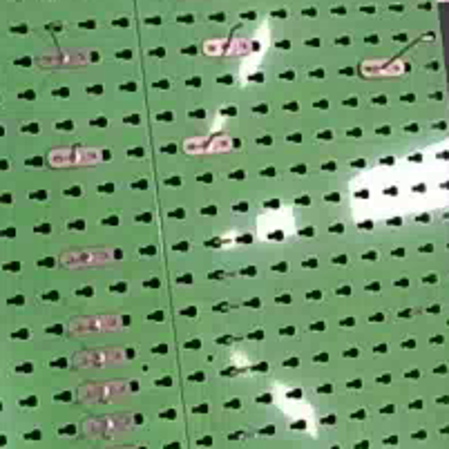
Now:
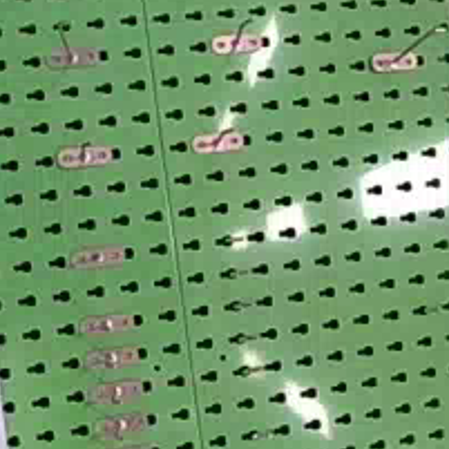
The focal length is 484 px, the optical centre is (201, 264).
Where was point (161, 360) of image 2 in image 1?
[149, 360]
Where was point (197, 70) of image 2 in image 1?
[188, 72]
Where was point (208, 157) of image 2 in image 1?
[198, 159]
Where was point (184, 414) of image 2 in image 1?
[171, 414]
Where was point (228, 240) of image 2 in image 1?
[217, 241]
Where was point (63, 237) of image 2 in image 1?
[53, 237]
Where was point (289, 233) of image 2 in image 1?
[277, 235]
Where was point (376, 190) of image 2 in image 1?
[363, 195]
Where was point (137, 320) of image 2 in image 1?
[125, 320]
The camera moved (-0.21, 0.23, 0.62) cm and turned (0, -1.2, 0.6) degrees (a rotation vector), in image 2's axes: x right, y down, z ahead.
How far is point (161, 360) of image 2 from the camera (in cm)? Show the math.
Same point in image 1: (149, 360)
Lens distortion: small
Corrected for the turn = (149, 360) rotated by (0, 1.2, -0.6) degrees = (160, 360)
Shift in x = 160 - 161 = -1 px, too small to triangulate
Depth by eye ≈ 72.1 cm
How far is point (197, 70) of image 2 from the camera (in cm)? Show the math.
Same point in image 1: (188, 72)
Lens distortion: small
Corrected for the turn = (188, 72) rotated by (0, 1.2, -0.6) degrees = (196, 72)
Shift in y = 72 - 70 = 2 px, too small to triangulate
Depth by eye ≈ 73.2 cm
